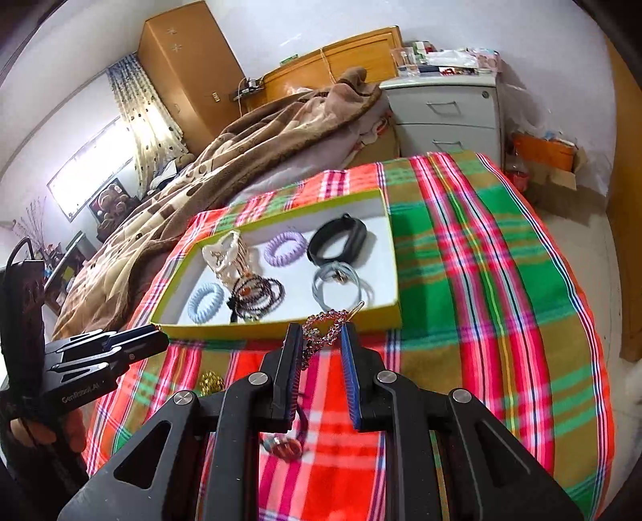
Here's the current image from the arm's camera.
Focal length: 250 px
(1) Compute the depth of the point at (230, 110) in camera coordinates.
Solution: 166.9 cm
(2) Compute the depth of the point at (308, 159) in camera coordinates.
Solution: 62.5 cm
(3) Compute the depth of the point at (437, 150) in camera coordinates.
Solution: 72.4 cm
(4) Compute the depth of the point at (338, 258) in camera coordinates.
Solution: 22.6 cm
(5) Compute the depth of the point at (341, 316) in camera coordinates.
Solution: 14.3 cm
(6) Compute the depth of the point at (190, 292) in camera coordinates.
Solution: 31.1 cm
